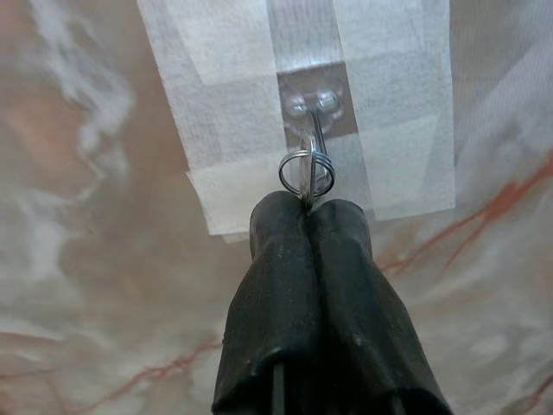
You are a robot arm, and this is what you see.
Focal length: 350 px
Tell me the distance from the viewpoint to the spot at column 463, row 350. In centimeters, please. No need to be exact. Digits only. 20
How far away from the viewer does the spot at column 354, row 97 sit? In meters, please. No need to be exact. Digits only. 0.11
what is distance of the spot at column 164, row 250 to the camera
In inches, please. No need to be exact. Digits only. 5
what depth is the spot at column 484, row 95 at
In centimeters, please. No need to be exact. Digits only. 12
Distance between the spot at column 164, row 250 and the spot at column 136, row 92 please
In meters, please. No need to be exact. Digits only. 0.06
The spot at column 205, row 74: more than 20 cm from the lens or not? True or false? false
